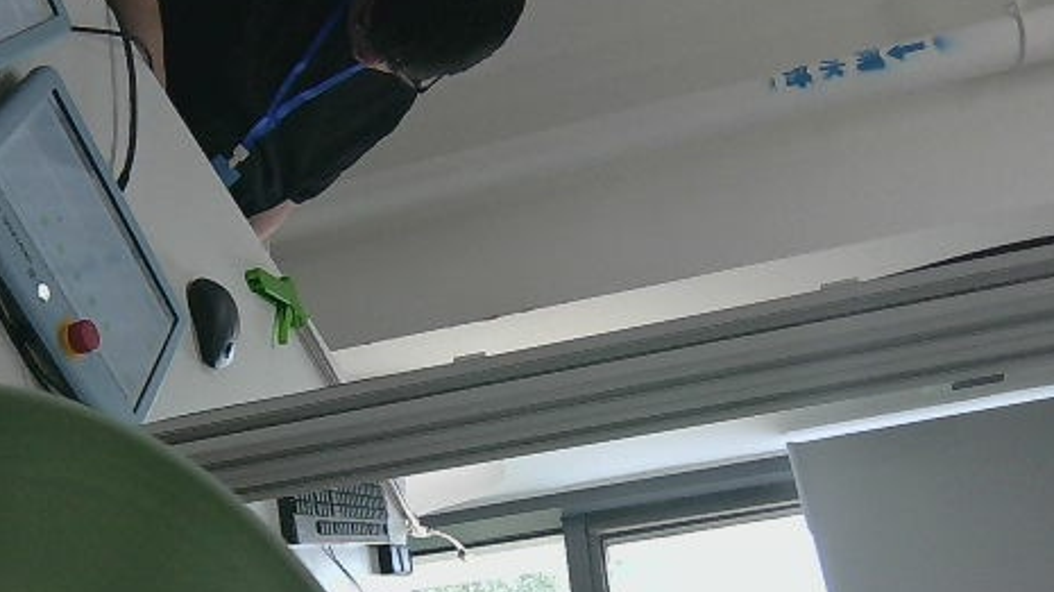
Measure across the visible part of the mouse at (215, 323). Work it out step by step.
Physical size ≈ 10.0 cm
Edges: (206, 279), (225, 363)
Apparent size = √((225 - 206)² + (363 - 279)²) = 86 px
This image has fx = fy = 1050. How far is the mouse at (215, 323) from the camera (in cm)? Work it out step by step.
Distance = focal length · physical size / apparent size = 1050 · 10.0 / 86 = 122.1 cm
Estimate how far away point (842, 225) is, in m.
2.32
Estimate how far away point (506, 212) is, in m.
2.60
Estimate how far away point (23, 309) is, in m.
0.86
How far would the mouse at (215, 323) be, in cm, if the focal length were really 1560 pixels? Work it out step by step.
Distance = focal length · physical size / apparent size = 1560 · 10.0 / 86 = 181.4 cm
